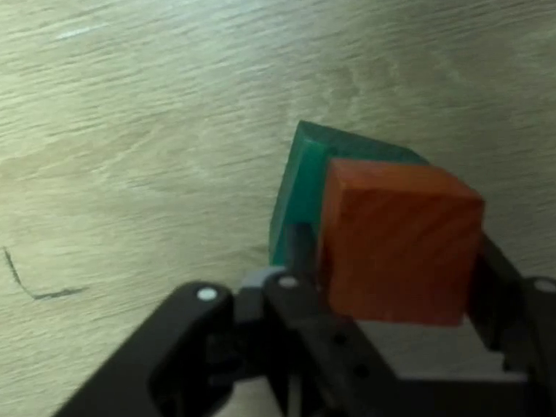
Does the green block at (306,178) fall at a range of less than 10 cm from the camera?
nope
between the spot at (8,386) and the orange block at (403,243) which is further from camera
the spot at (8,386)
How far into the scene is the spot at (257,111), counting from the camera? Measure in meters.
approximately 0.219 m
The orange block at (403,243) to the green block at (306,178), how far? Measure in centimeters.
approximately 4.6 cm
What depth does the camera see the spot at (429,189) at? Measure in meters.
approximately 0.141 m
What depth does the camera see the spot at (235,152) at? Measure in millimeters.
approximately 224 mm
